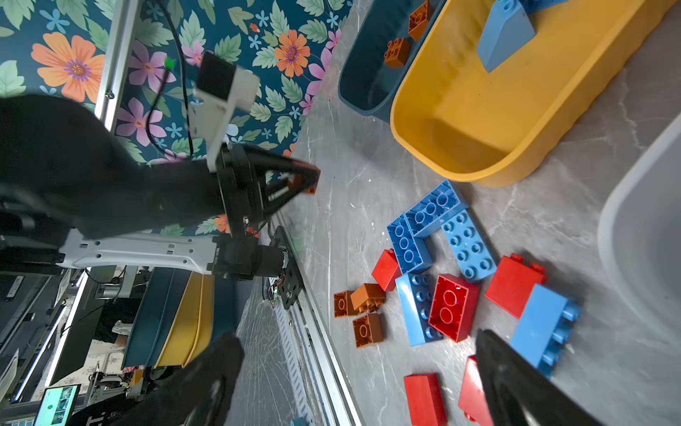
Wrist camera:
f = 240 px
Horizontal and vertical move so the jaws point at the yellow tub at (481, 125)? Answer in centimeters.
Answer:
Aligning the claw with the yellow tub at (481, 125) in the gripper's own frame takes 13.9 centimetres right and 4.7 centimetres up.
Are my fingertips within 7 centimetres of the light blue lego at (542, 333)? True or false?
Answer:
False
Along the gripper's axis, how far is the yellow tub at (481, 125) ahead of the jaws? Answer in centimeters.
Answer:
The approach depth from the fingertips to the yellow tub at (481, 125) is about 20.8 centimetres.
